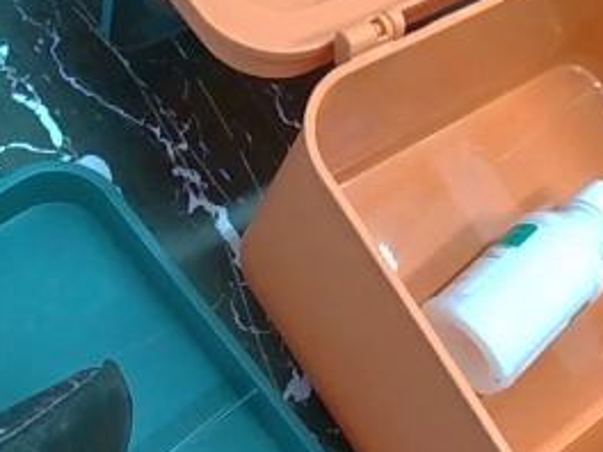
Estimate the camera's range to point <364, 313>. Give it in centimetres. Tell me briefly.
25.3cm.
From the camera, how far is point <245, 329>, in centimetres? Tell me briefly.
It's 34.5cm away.
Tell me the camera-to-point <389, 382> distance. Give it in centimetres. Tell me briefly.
It's roughly 26.4cm from the lens.
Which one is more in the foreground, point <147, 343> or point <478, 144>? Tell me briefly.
Point <147, 343> is in front.
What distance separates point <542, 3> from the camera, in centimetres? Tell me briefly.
Point <542, 3> sits about 29.6cm away.
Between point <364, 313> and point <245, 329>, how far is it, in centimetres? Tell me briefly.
The distance is about 10.1cm.
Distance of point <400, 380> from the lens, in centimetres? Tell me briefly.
The depth is 25.6cm.
